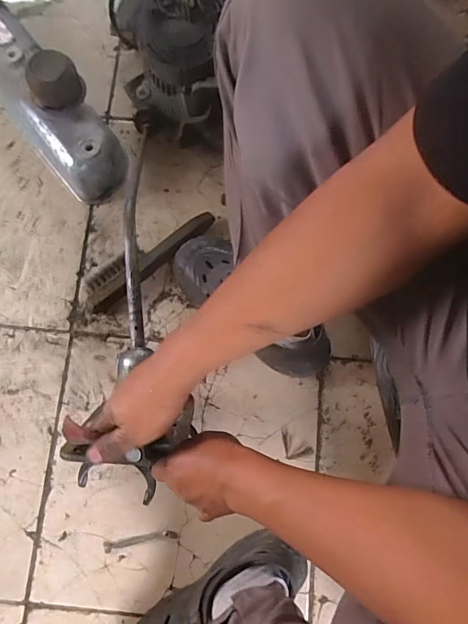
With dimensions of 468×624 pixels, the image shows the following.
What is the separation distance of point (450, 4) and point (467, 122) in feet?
2.830

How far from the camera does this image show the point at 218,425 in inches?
24.94

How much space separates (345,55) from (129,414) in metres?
0.306

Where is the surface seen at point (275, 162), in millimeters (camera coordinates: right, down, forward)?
(30, -110, 336)

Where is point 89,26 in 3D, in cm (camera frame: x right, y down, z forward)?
(-27.2, -52.0, 84.7)

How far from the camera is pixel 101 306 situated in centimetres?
65.0

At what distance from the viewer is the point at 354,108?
306mm

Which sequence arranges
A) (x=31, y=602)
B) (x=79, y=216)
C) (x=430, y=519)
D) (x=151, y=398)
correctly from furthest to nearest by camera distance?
(x=79, y=216) → (x=31, y=602) → (x=151, y=398) → (x=430, y=519)

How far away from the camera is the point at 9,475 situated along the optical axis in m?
0.590

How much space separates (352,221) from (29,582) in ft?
2.080

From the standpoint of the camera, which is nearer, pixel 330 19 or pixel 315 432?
pixel 330 19

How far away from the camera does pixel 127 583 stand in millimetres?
549

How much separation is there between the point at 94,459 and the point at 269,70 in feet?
1.127

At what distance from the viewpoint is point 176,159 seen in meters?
0.774

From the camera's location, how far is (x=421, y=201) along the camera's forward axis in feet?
0.849

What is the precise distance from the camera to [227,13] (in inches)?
12.65

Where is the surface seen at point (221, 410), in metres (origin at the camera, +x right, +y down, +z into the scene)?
(-0.021, 0.156, 0.639)

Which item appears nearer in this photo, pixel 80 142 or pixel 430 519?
pixel 430 519

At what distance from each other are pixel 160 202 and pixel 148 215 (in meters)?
0.032

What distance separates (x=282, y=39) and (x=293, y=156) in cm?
6.9

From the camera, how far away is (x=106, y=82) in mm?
836

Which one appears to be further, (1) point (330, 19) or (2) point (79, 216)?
(2) point (79, 216)

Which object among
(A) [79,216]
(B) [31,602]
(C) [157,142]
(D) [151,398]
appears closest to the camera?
(D) [151,398]
